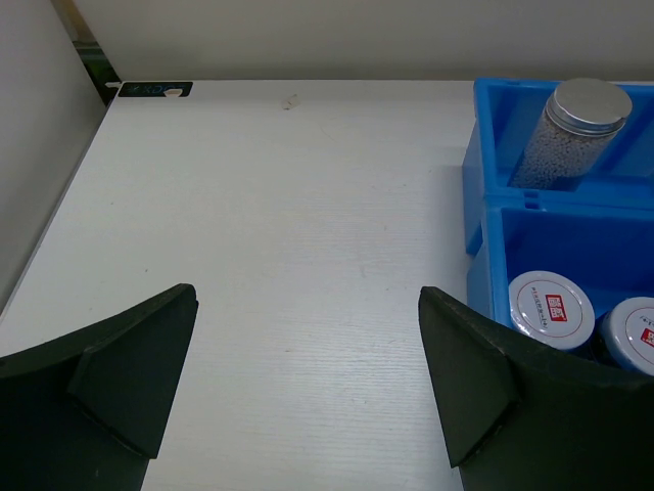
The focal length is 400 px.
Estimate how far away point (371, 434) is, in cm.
34.0
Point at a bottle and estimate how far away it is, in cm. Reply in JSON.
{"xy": [553, 312], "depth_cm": 28.3}
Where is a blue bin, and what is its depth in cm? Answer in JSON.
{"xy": [509, 106], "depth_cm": 41.1}
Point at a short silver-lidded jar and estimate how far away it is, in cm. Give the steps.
Location: (587, 109)
Edges: (537, 122), (599, 154)
Size in pixels = sqrt((599 - 537)^2 + (154 - 122)^2) = 70 px
Real size ≈ 5.5 cm
Distance = focal length * real size / size in pixels = 400 * 5.5 / 70 = 31.4 cm
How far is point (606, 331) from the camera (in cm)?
28.0
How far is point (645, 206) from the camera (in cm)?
31.1
